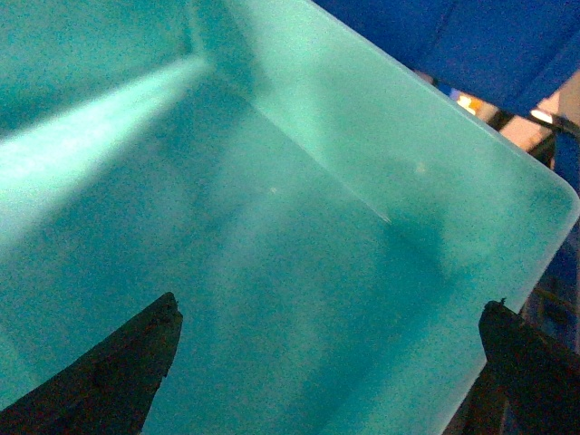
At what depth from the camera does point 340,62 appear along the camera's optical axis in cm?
20.5

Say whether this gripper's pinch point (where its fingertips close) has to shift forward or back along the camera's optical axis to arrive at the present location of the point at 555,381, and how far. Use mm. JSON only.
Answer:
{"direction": "back", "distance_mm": 27}

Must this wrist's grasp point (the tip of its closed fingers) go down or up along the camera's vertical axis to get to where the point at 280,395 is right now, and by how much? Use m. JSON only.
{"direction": "down", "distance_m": 0.067}

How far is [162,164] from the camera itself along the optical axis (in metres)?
0.246

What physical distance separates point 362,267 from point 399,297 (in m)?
0.029

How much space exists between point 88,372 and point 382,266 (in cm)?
18.8

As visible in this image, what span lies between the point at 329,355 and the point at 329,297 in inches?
1.31

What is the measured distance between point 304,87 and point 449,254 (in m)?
0.139

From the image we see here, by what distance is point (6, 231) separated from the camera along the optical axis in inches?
8.12

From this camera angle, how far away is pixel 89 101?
0.833 feet

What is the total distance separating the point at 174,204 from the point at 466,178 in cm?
17.3

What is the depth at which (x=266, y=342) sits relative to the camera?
0.665 feet

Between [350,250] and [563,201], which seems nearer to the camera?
[563,201]

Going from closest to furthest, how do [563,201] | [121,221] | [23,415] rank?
[23,415], [563,201], [121,221]

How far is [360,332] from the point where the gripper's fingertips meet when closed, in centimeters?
12.0

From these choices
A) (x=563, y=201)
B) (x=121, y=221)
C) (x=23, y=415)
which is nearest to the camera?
(x=23, y=415)

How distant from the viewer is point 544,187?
0.530 feet

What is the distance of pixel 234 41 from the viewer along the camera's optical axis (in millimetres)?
251

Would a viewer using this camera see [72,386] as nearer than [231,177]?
Yes

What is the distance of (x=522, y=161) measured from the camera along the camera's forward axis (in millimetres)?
163

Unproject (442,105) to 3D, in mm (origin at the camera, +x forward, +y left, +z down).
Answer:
(177, -71, -58)

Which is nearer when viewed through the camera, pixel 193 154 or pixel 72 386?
pixel 72 386

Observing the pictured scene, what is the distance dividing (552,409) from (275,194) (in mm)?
195

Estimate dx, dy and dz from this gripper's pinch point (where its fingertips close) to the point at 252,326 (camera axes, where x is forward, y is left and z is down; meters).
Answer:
(0.104, 0.034, 0.035)

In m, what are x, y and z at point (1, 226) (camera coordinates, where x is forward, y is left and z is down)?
(0.207, 0.169, 0.001)

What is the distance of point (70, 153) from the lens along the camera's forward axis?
0.780 feet

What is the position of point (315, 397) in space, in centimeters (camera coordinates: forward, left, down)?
(19.2, -1.0, 9.2)
